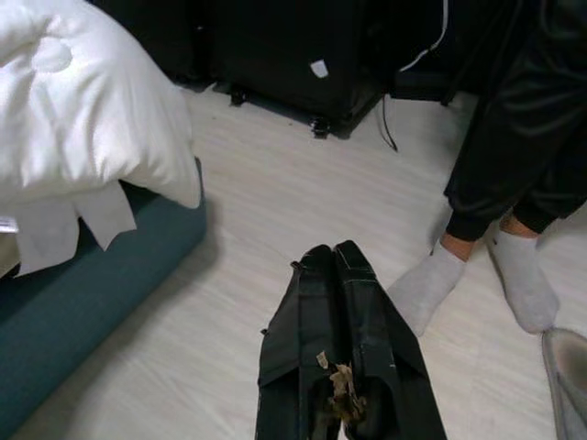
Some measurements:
1. Pick the nearer of the surface at column 503, row 199 and the surface at column 322, row 72. Reply in plain English.
The surface at column 503, row 199, I think.
2. Find the depth of the surface at column 488, row 160. Give it in cm. Reply in plain English.
56.3 cm.
3. Which one is more distant from the lens: the surface at column 210, row 361 or the surface at column 282, row 119? Reply in plain English.
The surface at column 282, row 119 is farther.
4. distance from camera to the surface at column 50, row 26? Give it in cm. Reply in plain English.
Roughly 33.9 cm.
